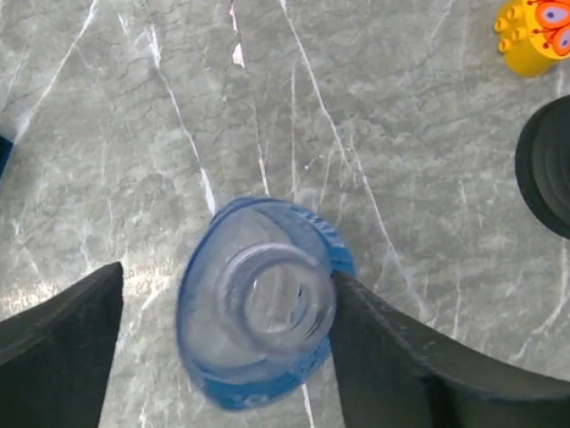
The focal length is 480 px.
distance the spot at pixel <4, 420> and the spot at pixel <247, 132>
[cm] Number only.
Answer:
27.9
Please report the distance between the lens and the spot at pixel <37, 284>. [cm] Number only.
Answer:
30.2
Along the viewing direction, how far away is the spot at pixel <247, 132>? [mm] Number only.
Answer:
335
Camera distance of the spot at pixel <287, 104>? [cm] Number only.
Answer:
34.2
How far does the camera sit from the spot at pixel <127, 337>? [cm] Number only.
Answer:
30.6
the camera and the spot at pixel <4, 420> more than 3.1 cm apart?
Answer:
yes
